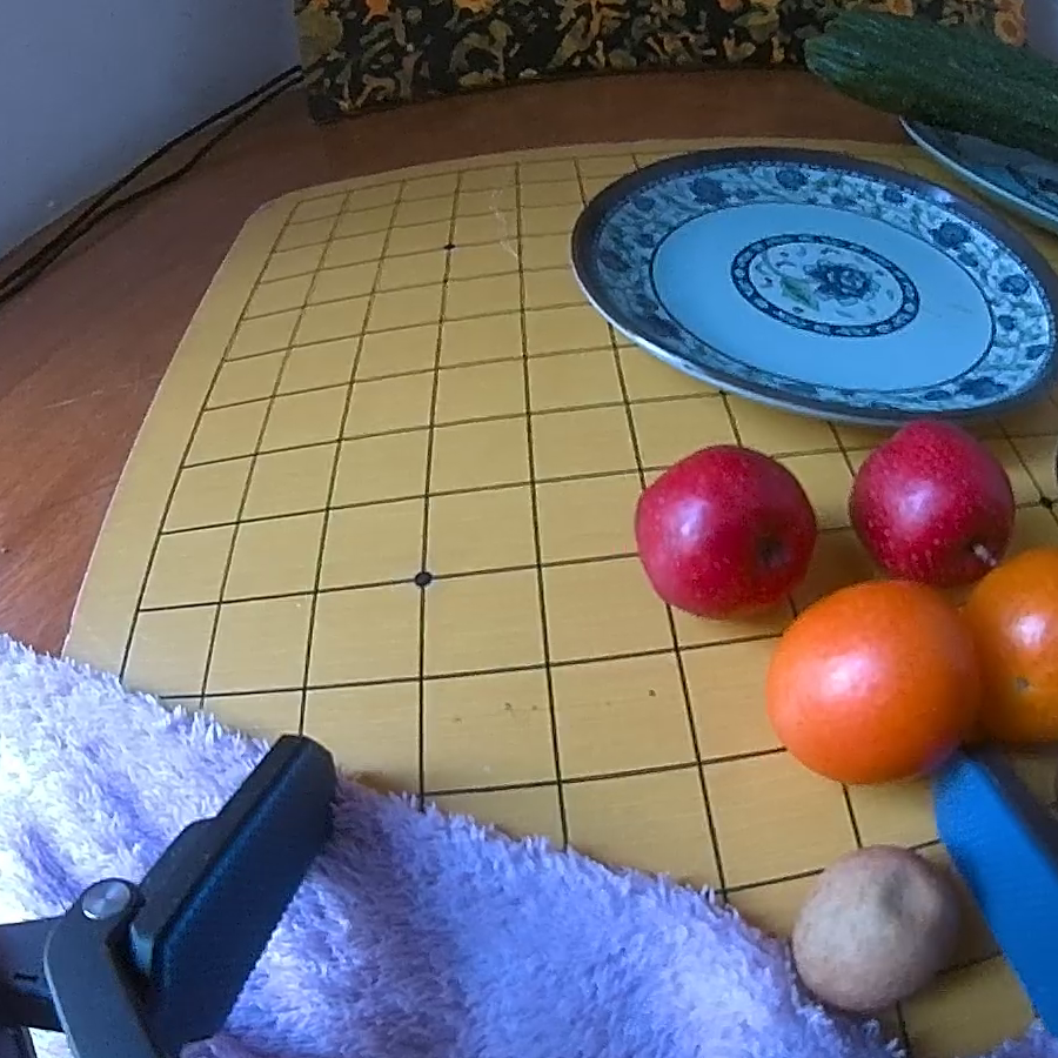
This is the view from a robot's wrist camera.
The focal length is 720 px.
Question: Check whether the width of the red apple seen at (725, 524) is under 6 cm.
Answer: yes

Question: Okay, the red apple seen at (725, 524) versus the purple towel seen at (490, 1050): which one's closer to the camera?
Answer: purple towel

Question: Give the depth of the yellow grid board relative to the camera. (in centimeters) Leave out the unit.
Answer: 14.7

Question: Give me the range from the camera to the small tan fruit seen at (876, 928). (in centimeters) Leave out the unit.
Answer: 7.9

